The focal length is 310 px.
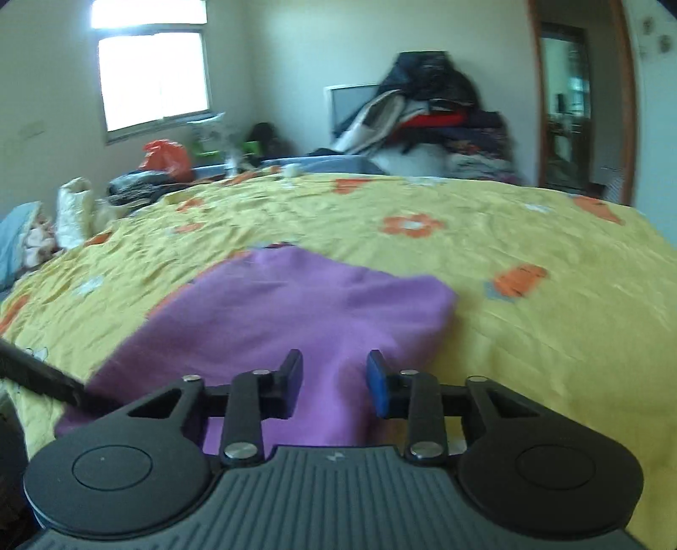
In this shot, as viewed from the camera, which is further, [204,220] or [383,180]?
[383,180]

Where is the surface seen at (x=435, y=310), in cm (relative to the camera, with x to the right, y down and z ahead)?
(7.9, 2.2, 24.4)

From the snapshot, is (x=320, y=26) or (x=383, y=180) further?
(x=320, y=26)

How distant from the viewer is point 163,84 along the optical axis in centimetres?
193.3

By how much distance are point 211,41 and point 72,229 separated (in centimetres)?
257.3

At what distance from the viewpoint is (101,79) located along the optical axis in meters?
1.469

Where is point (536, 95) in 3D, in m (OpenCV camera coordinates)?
(1.443, -1.353, 1.637)

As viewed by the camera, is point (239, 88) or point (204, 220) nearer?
point (204, 220)

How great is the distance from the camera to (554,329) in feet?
0.748

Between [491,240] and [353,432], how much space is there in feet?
1.157

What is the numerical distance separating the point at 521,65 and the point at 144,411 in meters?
2.596

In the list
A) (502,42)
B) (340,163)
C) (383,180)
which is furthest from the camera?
(502,42)

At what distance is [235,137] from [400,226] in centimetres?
264.3

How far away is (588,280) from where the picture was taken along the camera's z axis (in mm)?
277

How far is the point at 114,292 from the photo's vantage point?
1.289 feet

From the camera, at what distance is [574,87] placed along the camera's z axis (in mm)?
2397

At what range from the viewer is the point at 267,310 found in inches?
10.14

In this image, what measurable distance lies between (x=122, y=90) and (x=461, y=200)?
8.315 feet

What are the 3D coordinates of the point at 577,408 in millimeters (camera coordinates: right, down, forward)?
(163, 84, 154)

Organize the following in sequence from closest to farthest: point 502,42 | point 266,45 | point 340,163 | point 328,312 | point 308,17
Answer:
1. point 328,312
2. point 340,163
3. point 502,42
4. point 308,17
5. point 266,45

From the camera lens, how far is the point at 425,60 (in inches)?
68.65

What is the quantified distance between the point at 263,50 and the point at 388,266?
126.02 inches

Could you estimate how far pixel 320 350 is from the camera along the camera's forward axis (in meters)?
0.214
